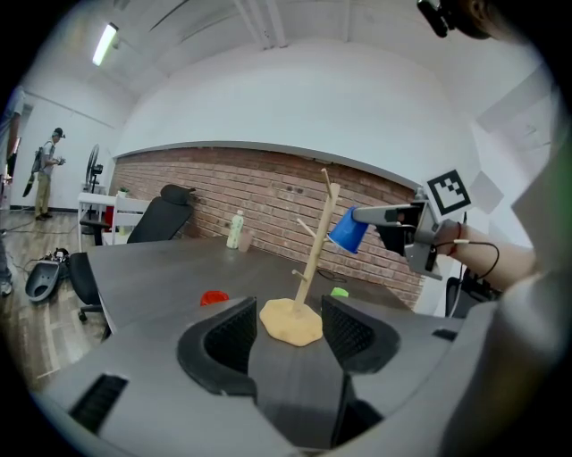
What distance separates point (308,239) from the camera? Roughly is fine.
I'd say 849 millimetres.
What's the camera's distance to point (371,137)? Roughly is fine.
Roughly 644 millimetres from the viewpoint.
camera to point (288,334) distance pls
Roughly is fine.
Close to 243 millimetres.
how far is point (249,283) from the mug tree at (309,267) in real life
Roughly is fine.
Around 254 millimetres, point to point.
